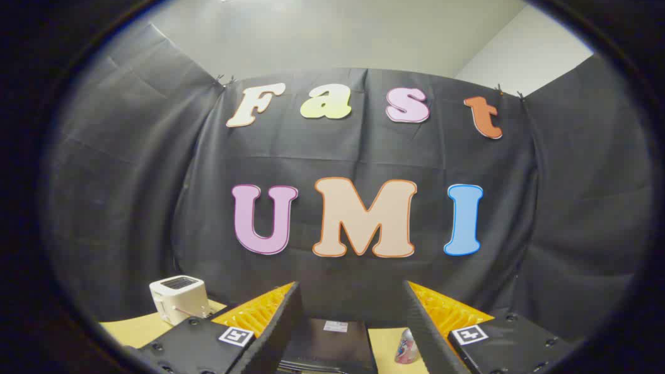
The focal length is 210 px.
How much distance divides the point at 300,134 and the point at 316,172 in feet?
0.674

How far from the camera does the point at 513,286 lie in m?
0.511

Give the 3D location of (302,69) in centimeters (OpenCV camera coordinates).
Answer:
(-18.2, -72.6, 93.3)

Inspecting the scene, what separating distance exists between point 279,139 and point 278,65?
164.8 centimetres

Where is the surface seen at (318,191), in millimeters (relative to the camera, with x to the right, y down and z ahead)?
(-47, 18, 695)

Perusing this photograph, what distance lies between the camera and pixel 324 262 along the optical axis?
0.639 meters

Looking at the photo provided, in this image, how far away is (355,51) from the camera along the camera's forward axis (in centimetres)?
163.0

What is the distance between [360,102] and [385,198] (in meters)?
0.473

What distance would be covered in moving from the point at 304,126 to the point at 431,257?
732 mm

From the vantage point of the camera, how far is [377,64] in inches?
70.04

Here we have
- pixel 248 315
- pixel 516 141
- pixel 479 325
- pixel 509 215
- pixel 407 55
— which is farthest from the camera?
pixel 407 55

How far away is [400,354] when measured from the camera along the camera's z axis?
318mm

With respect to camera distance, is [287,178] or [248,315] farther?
[287,178]

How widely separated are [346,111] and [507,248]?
91.7 cm

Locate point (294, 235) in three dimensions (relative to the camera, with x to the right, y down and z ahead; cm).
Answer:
(-13.4, 18.7, 67.6)

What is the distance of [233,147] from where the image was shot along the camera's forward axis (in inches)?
32.40

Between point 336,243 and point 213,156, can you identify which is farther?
point 213,156

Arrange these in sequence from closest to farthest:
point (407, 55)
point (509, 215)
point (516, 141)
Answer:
point (509, 215) → point (516, 141) → point (407, 55)

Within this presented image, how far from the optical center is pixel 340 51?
1.628 metres

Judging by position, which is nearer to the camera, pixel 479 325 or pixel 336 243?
pixel 479 325

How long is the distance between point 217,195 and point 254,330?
0.830 m

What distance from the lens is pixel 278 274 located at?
0.652 m

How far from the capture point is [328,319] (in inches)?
23.07
